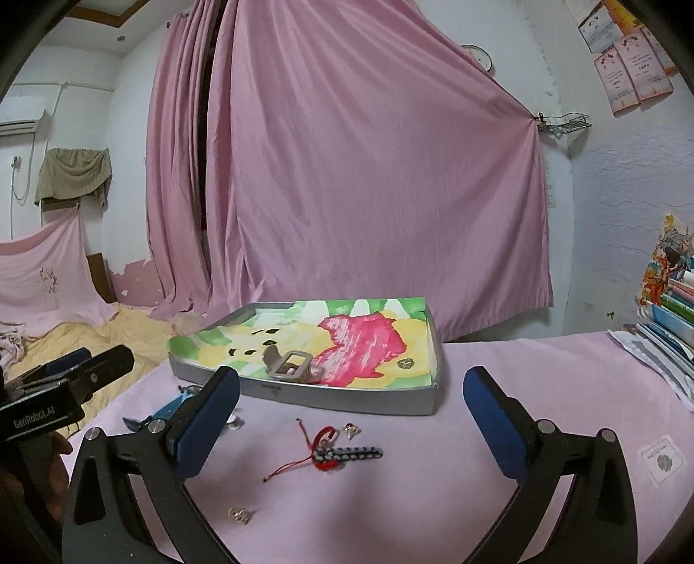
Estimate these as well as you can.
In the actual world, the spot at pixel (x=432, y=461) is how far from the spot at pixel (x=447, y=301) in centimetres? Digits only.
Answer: 93.4
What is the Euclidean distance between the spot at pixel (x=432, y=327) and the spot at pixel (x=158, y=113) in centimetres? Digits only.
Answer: 207.1
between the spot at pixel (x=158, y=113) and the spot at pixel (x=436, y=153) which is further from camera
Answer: spot at pixel (x=158, y=113)
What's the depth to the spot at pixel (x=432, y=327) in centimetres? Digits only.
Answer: 36.9
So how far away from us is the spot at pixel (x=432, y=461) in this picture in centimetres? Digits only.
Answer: 18.0
